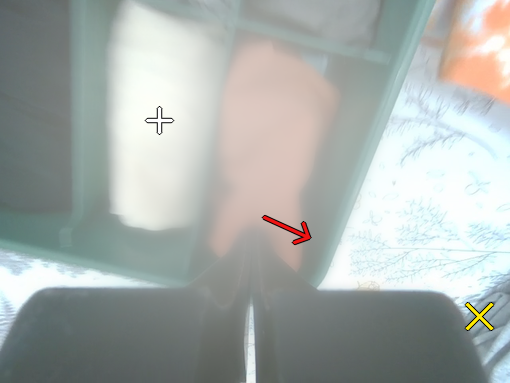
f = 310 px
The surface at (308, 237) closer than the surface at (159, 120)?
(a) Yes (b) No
b
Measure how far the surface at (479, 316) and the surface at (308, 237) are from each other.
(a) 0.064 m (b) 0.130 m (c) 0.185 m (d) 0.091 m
c
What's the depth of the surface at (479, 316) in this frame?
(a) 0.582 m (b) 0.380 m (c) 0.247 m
c
